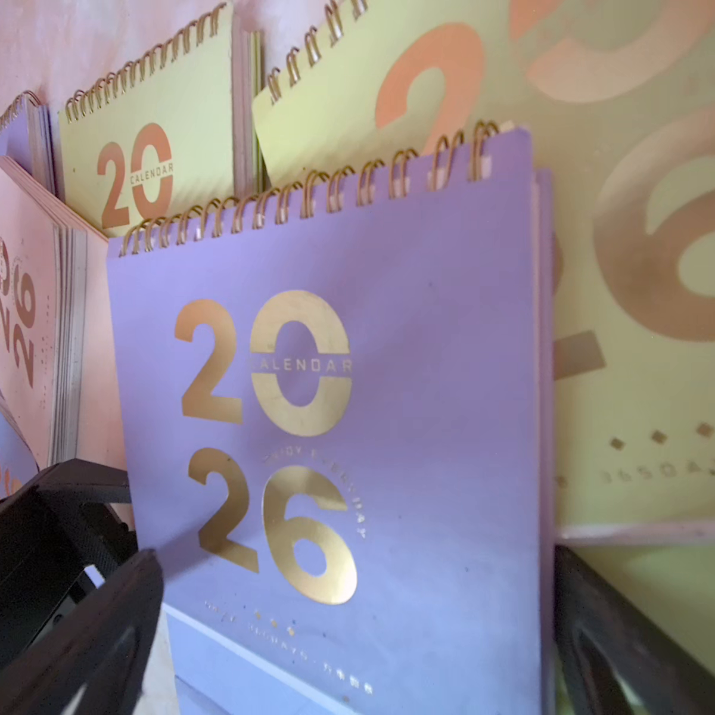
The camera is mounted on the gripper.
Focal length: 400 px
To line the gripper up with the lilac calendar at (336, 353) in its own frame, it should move 0.1 inches to the left and 1.7 inches up.
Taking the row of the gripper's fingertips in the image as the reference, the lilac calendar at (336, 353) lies above it.
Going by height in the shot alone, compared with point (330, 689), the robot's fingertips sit higher.
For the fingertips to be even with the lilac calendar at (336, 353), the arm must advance 0.8 inches.
